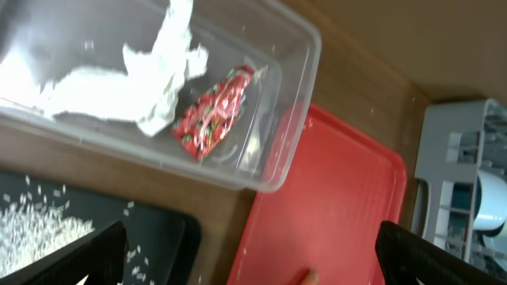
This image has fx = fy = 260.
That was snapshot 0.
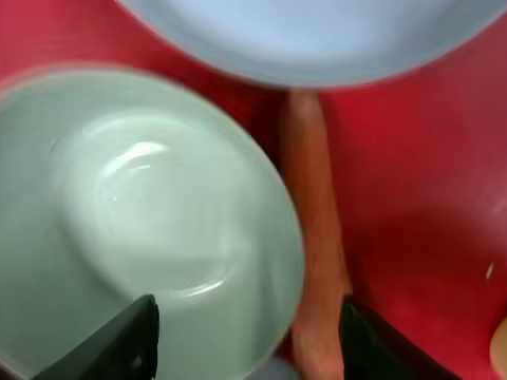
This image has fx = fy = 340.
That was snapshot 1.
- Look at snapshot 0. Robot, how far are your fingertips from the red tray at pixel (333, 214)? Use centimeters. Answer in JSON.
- {"value_cm": 35.5}
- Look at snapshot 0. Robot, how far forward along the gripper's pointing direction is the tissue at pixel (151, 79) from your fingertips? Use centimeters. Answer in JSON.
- {"value_cm": 18.1}
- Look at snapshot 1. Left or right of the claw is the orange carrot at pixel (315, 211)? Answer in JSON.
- {"value": "right"}
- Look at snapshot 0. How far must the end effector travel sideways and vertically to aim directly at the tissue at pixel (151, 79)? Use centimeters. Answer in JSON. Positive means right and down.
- {"right_cm": -10.0, "down_cm": -1.8}
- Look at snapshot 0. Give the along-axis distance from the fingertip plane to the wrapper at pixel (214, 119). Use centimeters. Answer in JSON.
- {"value_cm": 22.6}
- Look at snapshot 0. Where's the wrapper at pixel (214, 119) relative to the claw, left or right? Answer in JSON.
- {"value": "left"}
